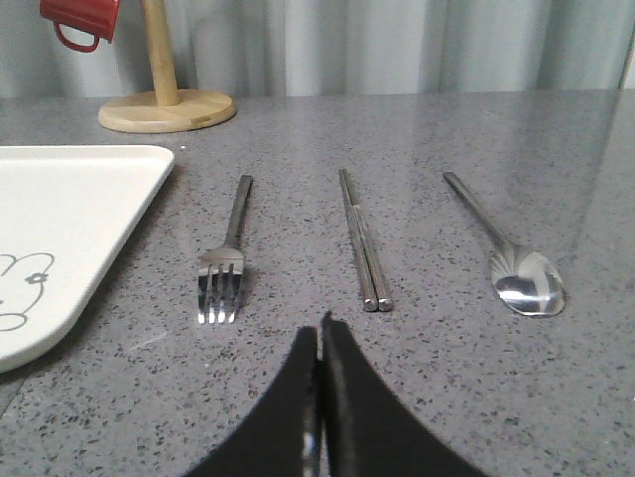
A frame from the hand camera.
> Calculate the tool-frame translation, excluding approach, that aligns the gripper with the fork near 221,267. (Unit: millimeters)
54 mm to the left / 43 mm down
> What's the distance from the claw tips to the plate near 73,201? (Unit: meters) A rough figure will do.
about 0.31 m
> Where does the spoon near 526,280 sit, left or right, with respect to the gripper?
right
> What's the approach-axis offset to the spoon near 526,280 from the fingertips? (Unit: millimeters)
about 137 mm
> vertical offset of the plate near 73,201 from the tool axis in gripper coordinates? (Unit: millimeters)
38 mm down
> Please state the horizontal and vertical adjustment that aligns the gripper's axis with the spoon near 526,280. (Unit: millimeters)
108 mm to the right / 47 mm down
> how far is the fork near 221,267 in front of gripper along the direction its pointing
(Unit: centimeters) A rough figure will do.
about 14 cm
